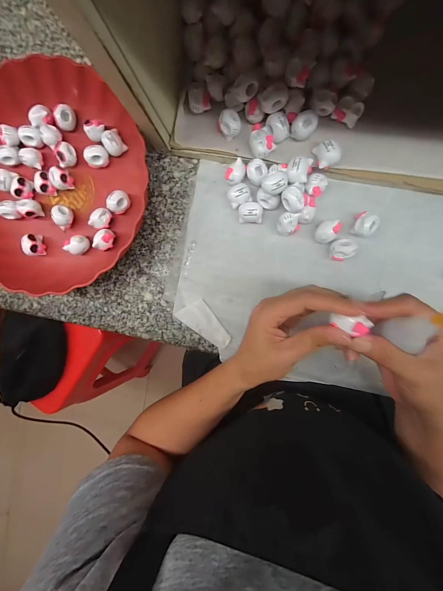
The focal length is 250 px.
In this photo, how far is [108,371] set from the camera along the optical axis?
3.444 ft

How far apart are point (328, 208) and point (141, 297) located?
237 millimetres

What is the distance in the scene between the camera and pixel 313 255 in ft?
0.896

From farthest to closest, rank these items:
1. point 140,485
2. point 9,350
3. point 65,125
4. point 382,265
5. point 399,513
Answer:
point 9,350 > point 65,125 > point 382,265 > point 140,485 > point 399,513

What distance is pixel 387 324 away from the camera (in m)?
0.183

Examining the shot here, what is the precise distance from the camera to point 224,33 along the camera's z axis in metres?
0.236

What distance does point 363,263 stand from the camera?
0.262 metres

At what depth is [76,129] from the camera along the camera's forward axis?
30.3 centimetres

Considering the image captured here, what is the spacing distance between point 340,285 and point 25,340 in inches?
25.01

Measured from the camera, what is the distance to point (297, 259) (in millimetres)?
277

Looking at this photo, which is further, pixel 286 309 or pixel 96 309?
pixel 96 309

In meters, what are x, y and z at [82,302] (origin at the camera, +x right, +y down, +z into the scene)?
(-0.177, 0.009, 0.317)

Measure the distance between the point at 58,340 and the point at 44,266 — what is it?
0.367 metres

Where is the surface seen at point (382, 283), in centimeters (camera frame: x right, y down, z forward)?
(17.1, -1.3, 26.4)

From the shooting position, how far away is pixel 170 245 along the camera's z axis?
0.974ft

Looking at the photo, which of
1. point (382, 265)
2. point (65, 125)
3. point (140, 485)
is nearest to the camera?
point (140, 485)

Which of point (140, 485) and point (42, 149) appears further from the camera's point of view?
point (42, 149)

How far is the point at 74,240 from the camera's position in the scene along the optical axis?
287mm

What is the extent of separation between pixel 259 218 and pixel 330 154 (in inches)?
3.40

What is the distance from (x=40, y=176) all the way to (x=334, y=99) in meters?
0.325

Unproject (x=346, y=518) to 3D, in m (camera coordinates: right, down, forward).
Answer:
(0.091, 0.162, 0.181)

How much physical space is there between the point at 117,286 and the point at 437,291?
0.357m
